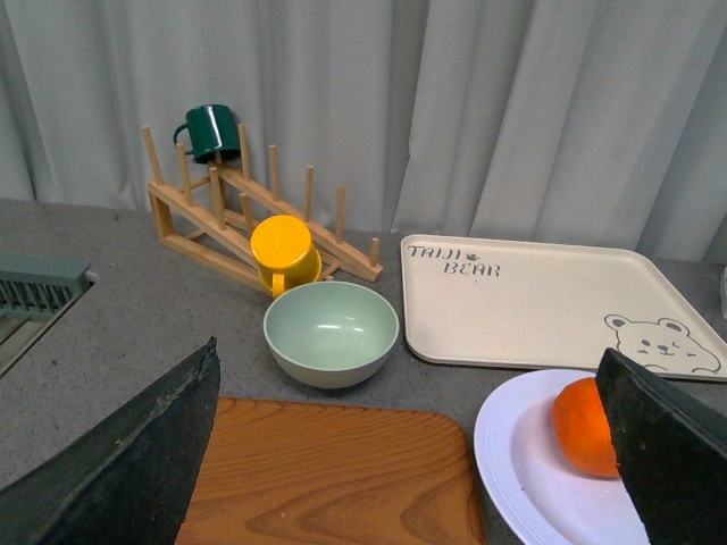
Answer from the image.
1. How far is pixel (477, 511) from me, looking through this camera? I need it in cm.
35.3
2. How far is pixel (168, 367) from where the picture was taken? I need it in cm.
47.1
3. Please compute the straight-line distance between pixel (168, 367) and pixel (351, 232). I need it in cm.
36.9
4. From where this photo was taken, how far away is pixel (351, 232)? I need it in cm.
74.3
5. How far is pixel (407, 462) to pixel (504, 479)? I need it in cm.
8.0
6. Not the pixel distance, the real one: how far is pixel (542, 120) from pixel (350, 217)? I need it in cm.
31.4
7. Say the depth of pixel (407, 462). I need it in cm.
38.3
